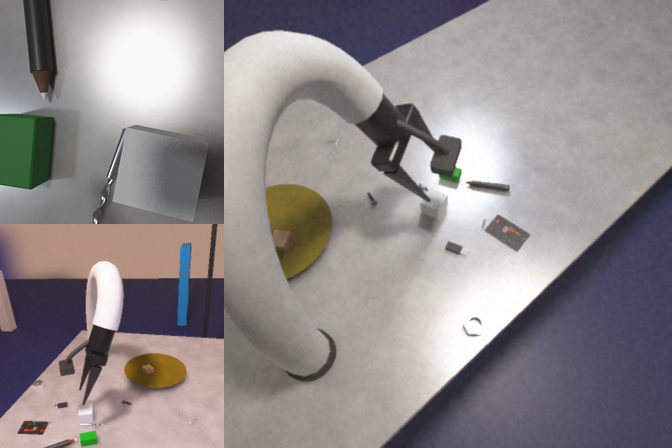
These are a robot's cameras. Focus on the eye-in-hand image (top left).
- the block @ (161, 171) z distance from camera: 5.7 in
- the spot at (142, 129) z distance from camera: 6.0 in
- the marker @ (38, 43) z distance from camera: 7.4 in
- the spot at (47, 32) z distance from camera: 7.6 in
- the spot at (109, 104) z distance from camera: 7.5 in
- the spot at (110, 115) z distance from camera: 7.5 in
